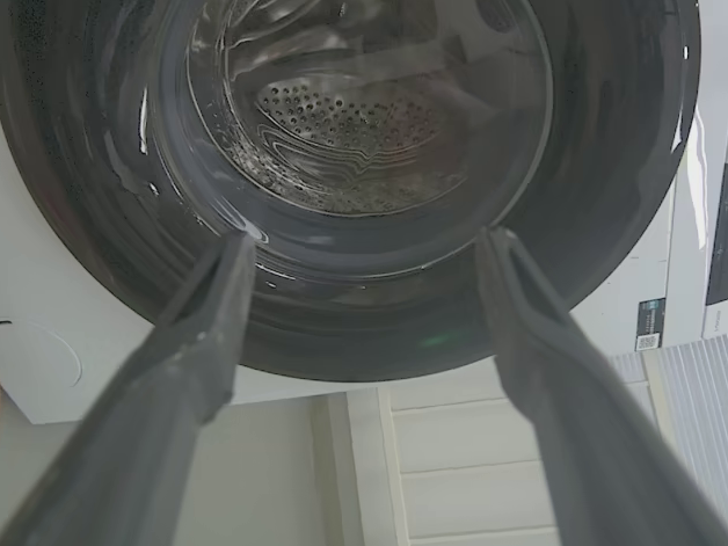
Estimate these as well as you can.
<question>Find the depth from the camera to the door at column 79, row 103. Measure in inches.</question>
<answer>16.0in</answer>
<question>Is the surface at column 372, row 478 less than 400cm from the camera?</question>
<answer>yes</answer>
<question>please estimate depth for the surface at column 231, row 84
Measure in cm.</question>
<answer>47.1cm</answer>
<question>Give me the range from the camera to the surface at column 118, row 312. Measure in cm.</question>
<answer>57.1cm</answer>
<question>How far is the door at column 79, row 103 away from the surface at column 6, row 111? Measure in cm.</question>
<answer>5.2cm</answer>
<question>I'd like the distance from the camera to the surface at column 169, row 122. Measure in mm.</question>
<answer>465mm</answer>
